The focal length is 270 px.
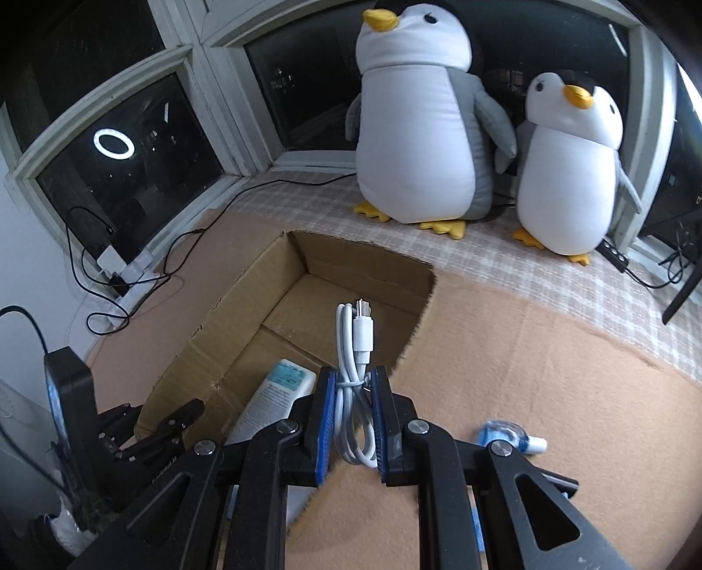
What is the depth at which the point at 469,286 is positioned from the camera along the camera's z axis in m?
0.257

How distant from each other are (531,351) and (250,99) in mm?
638

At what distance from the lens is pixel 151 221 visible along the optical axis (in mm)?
447

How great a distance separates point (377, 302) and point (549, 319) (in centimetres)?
17.5

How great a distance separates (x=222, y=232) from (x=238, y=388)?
1.011ft

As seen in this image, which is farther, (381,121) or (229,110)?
(229,110)

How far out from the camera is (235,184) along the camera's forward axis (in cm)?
54.6

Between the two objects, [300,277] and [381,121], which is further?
[300,277]

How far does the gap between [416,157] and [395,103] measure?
0.063 m

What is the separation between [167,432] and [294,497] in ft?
0.388

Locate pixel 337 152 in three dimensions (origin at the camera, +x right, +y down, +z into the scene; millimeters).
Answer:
(-29, -296, 468)

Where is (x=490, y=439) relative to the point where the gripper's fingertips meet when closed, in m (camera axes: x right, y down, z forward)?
(0.099, 0.061, 0.032)

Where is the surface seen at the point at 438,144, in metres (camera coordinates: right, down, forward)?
(0.086, -0.162, 0.229)

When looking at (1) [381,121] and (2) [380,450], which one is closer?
(2) [380,450]

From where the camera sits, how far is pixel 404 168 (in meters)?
0.260

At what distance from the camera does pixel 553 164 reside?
182mm

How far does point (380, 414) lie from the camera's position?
0.085m

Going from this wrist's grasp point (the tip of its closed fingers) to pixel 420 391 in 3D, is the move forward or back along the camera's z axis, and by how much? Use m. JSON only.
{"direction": "forward", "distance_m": 0.080}

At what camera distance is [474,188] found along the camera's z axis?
259 millimetres

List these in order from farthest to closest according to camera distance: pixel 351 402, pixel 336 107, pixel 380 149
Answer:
1. pixel 336 107
2. pixel 380 149
3. pixel 351 402

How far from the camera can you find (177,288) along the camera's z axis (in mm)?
374

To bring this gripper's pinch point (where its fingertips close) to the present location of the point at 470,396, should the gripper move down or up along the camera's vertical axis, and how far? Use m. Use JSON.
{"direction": "down", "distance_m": 0.038}

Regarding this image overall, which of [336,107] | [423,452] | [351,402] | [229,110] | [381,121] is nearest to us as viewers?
[423,452]

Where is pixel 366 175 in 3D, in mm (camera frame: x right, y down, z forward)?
(18, -160, 309)

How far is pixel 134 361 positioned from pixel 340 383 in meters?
0.378

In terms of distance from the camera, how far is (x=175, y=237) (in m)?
0.465

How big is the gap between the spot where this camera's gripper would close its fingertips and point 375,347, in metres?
0.108
